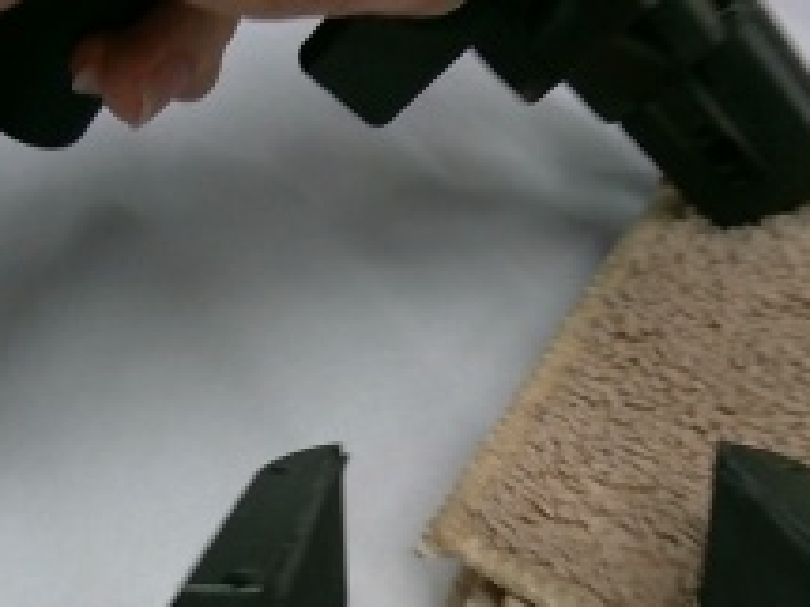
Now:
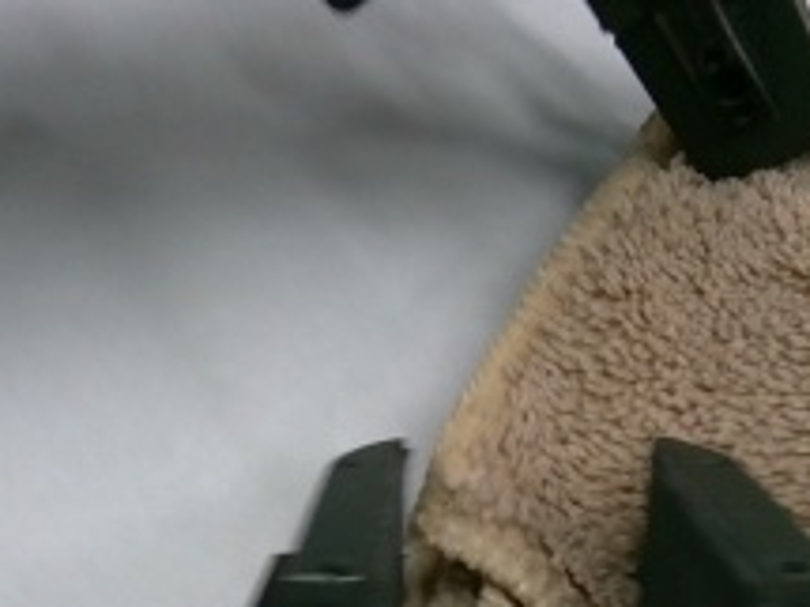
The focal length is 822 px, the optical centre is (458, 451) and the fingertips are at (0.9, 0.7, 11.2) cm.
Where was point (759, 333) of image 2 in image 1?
[773, 359]
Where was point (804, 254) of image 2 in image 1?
out of view
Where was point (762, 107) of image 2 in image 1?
[754, 171]
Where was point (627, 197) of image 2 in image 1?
[644, 248]
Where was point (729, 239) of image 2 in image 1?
[742, 277]
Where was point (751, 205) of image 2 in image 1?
[762, 245]
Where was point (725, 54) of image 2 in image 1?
[715, 131]
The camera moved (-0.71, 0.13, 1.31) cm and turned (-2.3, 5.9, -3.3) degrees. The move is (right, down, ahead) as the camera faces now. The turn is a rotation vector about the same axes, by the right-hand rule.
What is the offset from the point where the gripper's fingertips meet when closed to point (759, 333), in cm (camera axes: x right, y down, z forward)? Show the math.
Same point in image 1: (773, 359)
Lens distortion: small
Without the rotation = (773, 359) rotated by (2.3, -5.9, 3.3) degrees = (686, 344)
Shift in x = 686 − 759 = -73 px
Pixels from centre = 686 − 458 = 228 px
Depth = (focal length × move right − pixels from centre × move ahead) ÷ shift = (822 × (-0.71) − 228 × 1.31) ÷ (-73) = (-583.62 − 298.68) ÷ (-73) = -882.3 ÷ (-73) = 12.1 cm
Right of the camera = (x − centre x) × depth ÷ focal length = (759 − 458) × 12.1 ÷ 822 = 4.4 cm
Down from the camera = (y − centre y) × depth ÷ focal length = (333 − 451) × 12.1 ÷ 822 = -1.7 cm
Offset = (right, down, depth) − fingertips = (4.4, -1.7, 12.1) − (0.9, 0.7, 11.2) = (3.5, -2.4, 0.9) cm
Between the fingers? no
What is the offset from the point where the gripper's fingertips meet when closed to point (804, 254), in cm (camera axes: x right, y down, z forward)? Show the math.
Same point in image 1: out of view, so can't triangulate
Estimated depth ≈ 12.3 cm
Right of the camera = (x − centre x) × depth ÷ focal length = (804 − 458) × 12.3 ÷ 822 = 5.2 cm
Down from the camera = (y − centre y) × depth ÷ focal length = (254 − 451) × 12.3 ÷ 822 = -2.9 cm
Offset = (right, down, depth) − fingertips = (5.2, -2.9, 12.3) − (0.9, 0.7, 11.2) = (4.3, -3.6, 1.1) cm
Between the fingers? no
